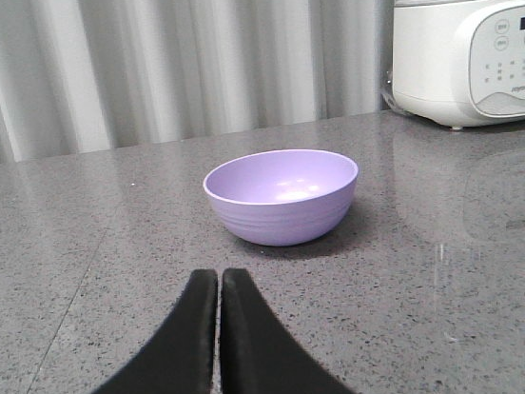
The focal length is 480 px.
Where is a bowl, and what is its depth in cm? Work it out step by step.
Position in the image: (281, 210)
Endpoints: (210, 204), (353, 192)
Apparent size = √((353 − 210)² + (204 − 192)²) = 144 px
Real size ≈ 11.1 cm
Depth = focal length × real size ÷ apparent size = 480 × 11.1 ÷ 144 = 37.0 cm
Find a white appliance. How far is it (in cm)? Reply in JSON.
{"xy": [458, 63], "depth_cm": 59.0}
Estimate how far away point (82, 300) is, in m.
0.373
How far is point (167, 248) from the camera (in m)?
0.431
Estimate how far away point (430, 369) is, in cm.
25.7
